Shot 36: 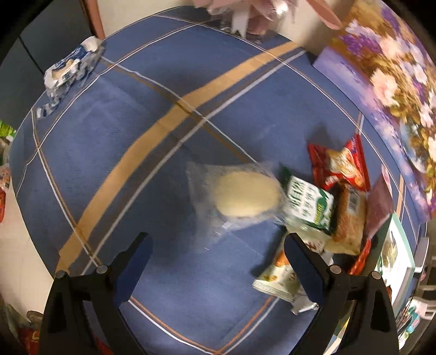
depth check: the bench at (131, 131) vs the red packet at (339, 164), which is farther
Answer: The bench
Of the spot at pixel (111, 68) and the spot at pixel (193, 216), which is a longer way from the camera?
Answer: The spot at pixel (111, 68)
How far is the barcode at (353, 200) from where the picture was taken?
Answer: 155 mm
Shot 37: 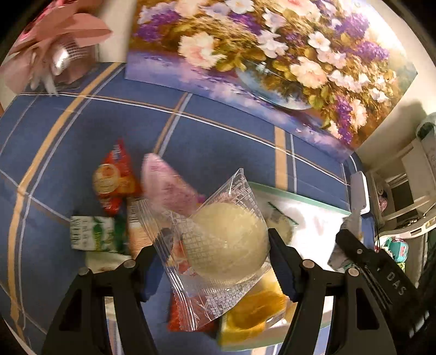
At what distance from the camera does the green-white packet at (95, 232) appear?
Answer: 144 mm
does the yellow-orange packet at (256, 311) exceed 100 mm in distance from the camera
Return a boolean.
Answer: True
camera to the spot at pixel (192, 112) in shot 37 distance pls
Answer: 275 mm
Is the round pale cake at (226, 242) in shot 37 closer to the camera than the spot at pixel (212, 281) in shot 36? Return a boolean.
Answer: True
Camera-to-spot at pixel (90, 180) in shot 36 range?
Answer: 159 mm
